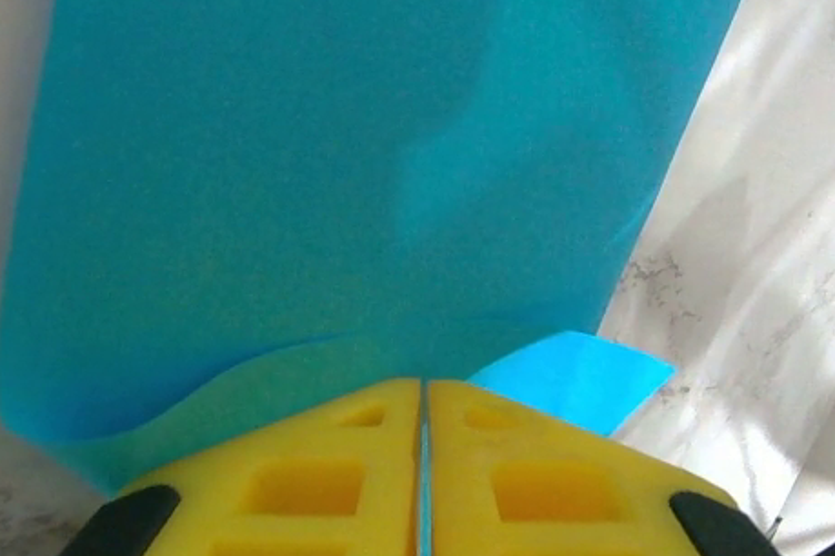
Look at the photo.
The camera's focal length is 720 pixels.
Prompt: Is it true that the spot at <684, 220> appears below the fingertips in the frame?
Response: no

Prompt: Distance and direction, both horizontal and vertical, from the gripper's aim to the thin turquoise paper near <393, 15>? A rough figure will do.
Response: left 3 millimetres, up 55 millimetres

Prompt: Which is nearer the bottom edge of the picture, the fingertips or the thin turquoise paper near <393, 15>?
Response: the fingertips

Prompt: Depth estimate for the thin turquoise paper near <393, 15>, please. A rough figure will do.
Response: 64 millimetres

